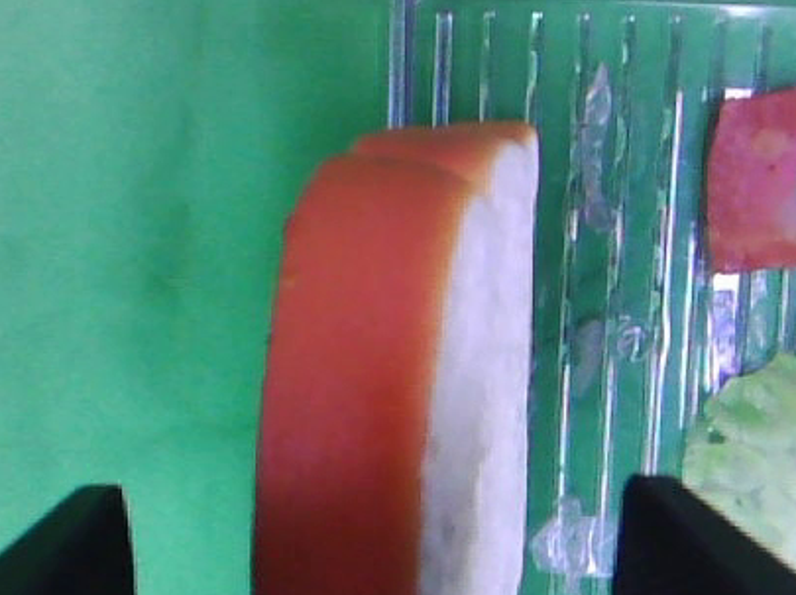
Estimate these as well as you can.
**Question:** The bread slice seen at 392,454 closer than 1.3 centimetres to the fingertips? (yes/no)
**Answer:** no

